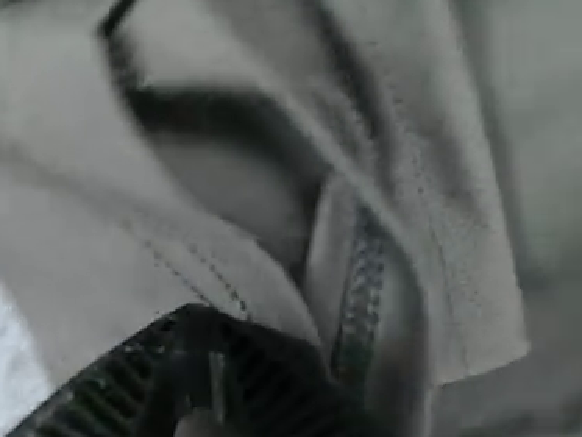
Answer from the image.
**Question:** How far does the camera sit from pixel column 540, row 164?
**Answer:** 12.8 centimeters

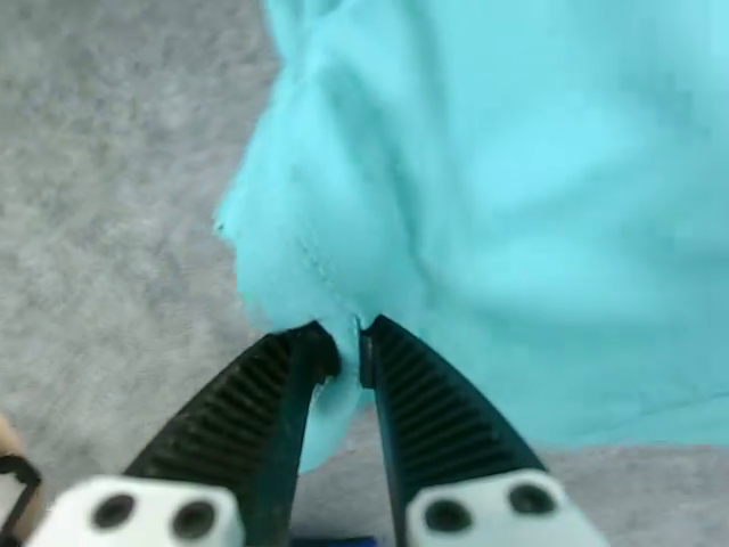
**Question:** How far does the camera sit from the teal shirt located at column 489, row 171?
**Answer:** 14.7 centimeters

